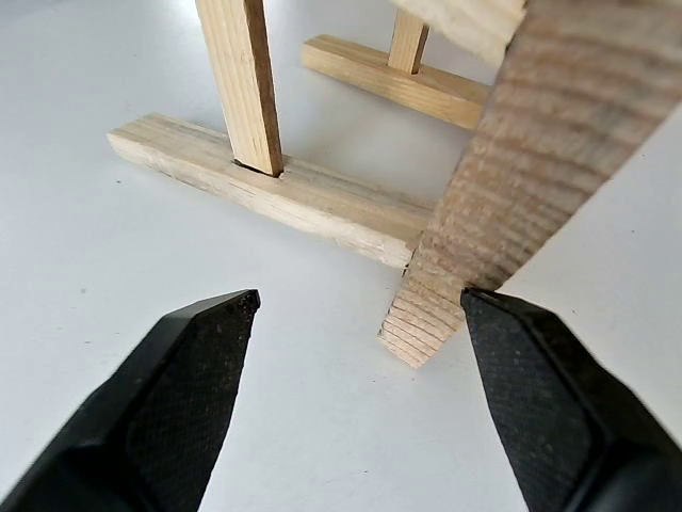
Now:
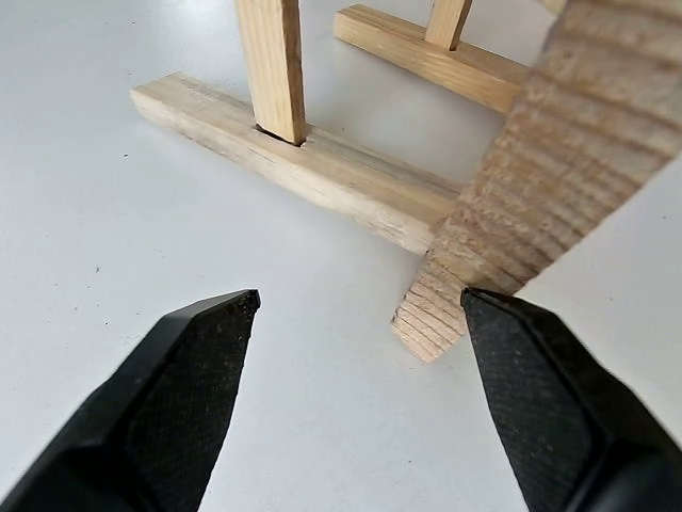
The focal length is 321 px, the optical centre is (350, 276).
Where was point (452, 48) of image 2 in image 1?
[414, 71]
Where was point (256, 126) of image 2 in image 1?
[234, 161]
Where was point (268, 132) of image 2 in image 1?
[246, 166]
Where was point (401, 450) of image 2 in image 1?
[394, 454]
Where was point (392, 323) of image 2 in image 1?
[379, 336]
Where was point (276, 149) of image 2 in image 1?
[255, 182]
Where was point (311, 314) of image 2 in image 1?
[301, 332]
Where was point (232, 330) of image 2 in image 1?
on the gripper
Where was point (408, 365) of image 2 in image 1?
[396, 373]
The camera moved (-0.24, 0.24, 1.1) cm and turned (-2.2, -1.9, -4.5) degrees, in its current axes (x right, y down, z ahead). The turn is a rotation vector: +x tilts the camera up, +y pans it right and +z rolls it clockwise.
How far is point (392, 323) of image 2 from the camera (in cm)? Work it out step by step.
Match in image 1: (379, 336)
Lens distortion: small
With the camera's turn undone = (379, 336) rotated by (2.2, 1.9, 4.5) degrees = (385, 326)
Parallax in x = 385 - 392 = -7 px, too small to triangulate
Depth by eye: about 14.7 cm
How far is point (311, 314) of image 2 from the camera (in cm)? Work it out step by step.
Match in image 1: (301, 332)
Lens distortion: small
With the camera's turn undone = (301, 332) rotated by (2.2, 1.9, 4.5) degrees = (308, 316)
Parallax in x = 308 - 311 = -3 px, too small to triangulate
Depth by eye: about 15.0 cm
